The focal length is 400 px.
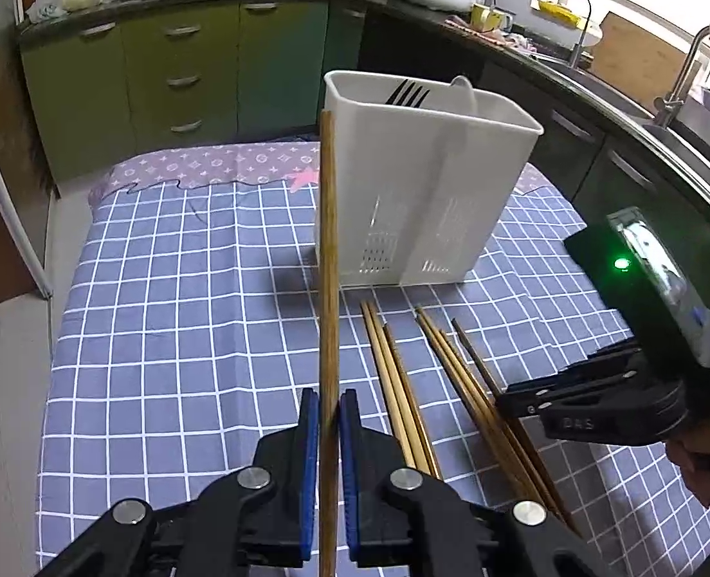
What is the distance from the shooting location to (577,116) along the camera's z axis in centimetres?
76.2

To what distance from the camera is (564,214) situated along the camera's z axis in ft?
1.572

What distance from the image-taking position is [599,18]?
98.7cm

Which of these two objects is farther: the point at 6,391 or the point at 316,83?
the point at 316,83

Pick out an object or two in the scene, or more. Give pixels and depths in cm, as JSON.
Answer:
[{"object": "fork", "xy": [408, 92], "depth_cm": 26.0}, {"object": "checked desk", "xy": [175, 347], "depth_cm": 26.3}, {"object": "wooden chopstick", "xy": [327, 294], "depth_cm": 14.0}, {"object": "white utensil holder", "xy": [427, 192], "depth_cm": 26.0}]

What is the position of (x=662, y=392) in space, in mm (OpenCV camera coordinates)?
(137, 43, 132)

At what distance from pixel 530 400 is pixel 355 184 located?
7.00 inches

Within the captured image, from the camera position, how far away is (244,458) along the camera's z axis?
22.1 centimetres

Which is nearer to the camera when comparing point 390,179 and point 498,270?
point 390,179

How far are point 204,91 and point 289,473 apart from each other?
174.1 cm

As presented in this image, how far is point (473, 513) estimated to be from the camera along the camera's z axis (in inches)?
2.80

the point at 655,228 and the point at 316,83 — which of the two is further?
the point at 316,83

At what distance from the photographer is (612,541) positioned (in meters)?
0.205

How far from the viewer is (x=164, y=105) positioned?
4.567ft

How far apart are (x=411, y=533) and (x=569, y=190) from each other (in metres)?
0.993

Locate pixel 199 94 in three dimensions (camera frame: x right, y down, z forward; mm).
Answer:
(-644, -837, 1449)

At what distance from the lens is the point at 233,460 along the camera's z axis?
0.715 feet

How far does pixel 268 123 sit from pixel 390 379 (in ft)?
5.787
